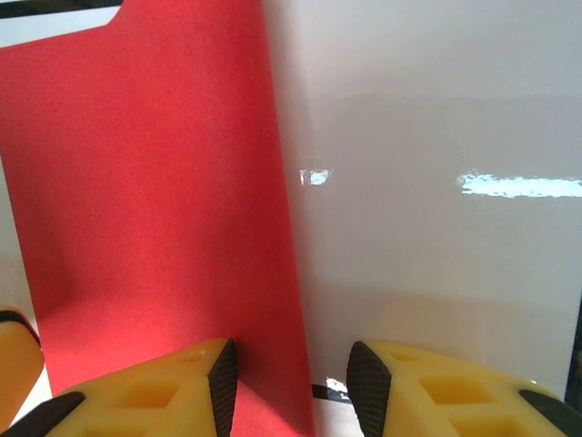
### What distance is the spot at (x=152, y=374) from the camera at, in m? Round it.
approx. 0.07 m

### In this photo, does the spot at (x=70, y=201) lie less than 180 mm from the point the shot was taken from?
yes

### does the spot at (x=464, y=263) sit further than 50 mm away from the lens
yes

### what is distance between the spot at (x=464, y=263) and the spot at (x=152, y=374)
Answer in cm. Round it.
approx. 7 cm

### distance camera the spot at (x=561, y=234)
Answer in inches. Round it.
approx. 3 in

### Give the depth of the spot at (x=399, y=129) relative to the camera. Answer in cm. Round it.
approx. 8 cm

